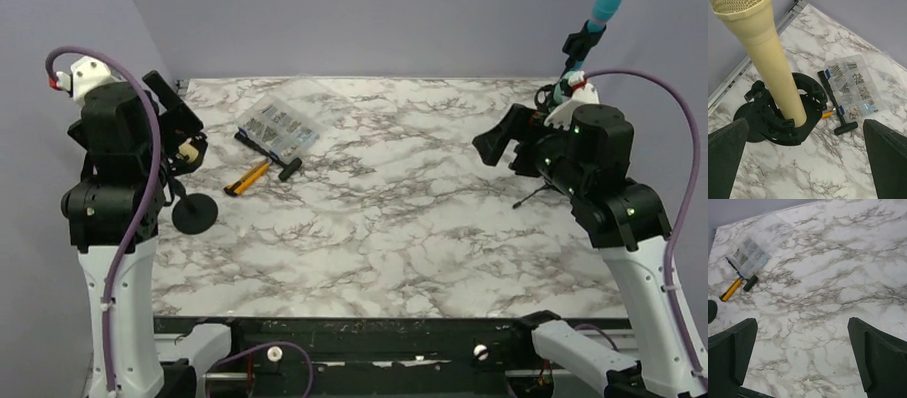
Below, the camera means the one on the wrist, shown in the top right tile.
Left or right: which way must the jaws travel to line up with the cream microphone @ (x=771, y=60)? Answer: Left.
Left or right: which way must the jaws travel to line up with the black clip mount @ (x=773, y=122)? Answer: Left.
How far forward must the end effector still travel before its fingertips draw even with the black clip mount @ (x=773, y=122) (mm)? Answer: Approx. 54 millimeters.
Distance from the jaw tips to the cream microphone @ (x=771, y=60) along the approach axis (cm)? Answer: Approx. 7.2 centimeters.
